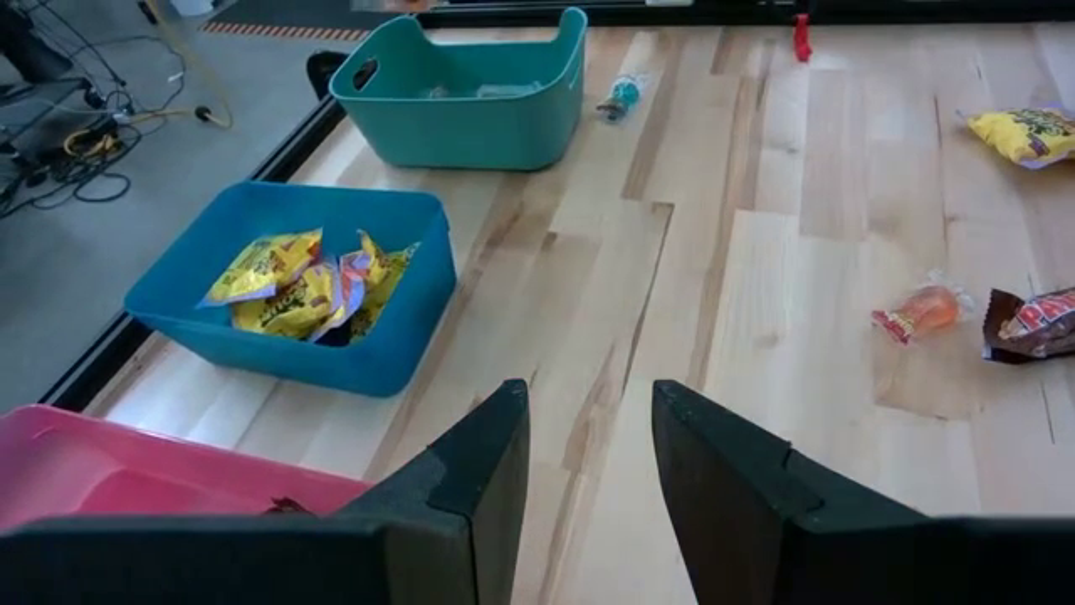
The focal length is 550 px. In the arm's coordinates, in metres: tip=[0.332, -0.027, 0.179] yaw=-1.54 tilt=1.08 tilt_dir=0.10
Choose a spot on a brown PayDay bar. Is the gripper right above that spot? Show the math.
Brown PayDay bar: pixel (1028, 326)
Going straight down, the gripper lands: below the image
Error right in the image ≈ 0.224 m
Error up in the image ≈ 0.118 m
Image right, in the arm's axes = (cos(yaw), sin(yaw)) = (cos(-1.54), sin(-1.54)) = (0.031, -1.000)
Image up, in the arm's axes = (-sin(yaw), cos(yaw)) = (1.000, 0.031)
Move = error right × image right + error up × image up = 0.224 × (0.031, -1.000) + 0.118 × (1.000, 0.031) = (0.125, -0.220) m
New position = tip + move = (0.332, -0.027) + (0.125, -0.220) = (0.457, -0.247) m
Length of the move = √(0.125² + (-0.220)²) = 0.253 m
Lined up (within 0.02 m)? 0.253 ≥ 0.02, so no
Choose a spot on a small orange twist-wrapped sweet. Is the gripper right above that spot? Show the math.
Small orange twist-wrapped sweet: pixel (938, 303)
Going straight down, the gripper lands: below the image
Error right in the image ≈ 0.201 m
Error up in the image ≈ 0.152 m
Image right, in the arm's axes = (cos(yaw), sin(yaw)) = (cos(-1.54), sin(-1.54)) = (0.031, -1.000)
Image up, in the arm's axes = (-sin(yaw), cos(yaw)) = (1.000, 0.031)
Move = error right × image right + error up × image up = 0.201 × (0.031, -1.000) + 0.152 × (1.000, 0.031) = (0.158, -0.196) m
New position = tip + move = (0.332, -0.027) + (0.158, -0.196) = (0.490, -0.223) m
Length of the move = √(0.158² + (-0.196)²) = 0.252 m
Lined up (within 0.02 m)? 0.252 ≥ 0.02, so no
